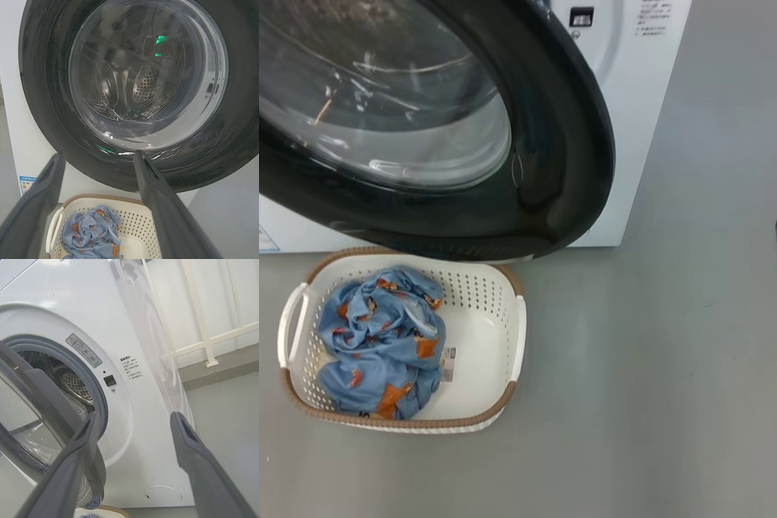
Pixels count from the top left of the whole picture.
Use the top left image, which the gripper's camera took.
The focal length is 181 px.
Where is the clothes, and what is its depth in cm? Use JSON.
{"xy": [91, 233], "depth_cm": 41.5}
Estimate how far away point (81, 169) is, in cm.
42.6
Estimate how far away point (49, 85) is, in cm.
36.1
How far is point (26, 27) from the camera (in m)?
0.303
